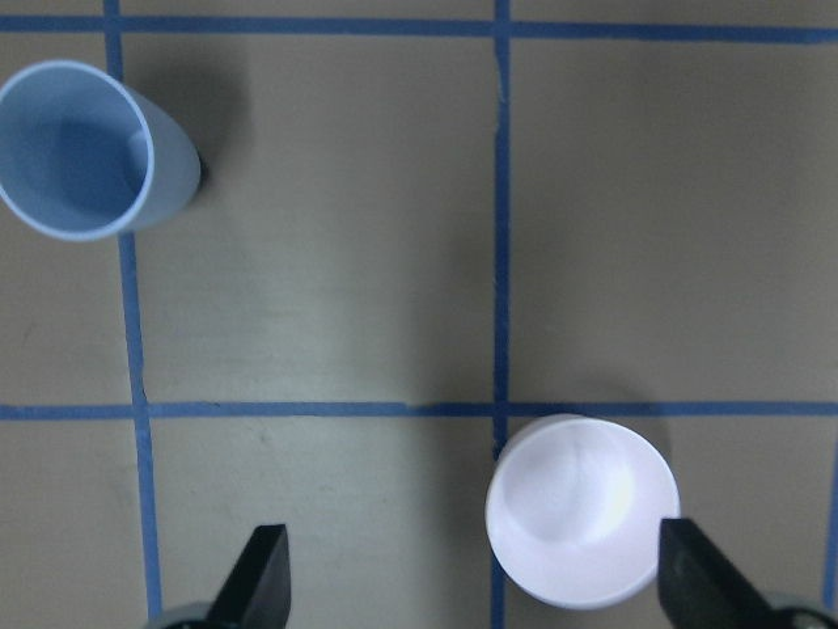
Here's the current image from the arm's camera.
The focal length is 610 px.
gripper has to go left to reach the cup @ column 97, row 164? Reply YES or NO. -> YES
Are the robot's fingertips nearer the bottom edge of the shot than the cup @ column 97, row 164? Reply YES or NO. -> YES
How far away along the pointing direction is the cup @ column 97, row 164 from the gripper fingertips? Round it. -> ~8 inches
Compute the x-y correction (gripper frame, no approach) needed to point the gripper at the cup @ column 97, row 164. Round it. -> 8 inches to the left / 5 inches up
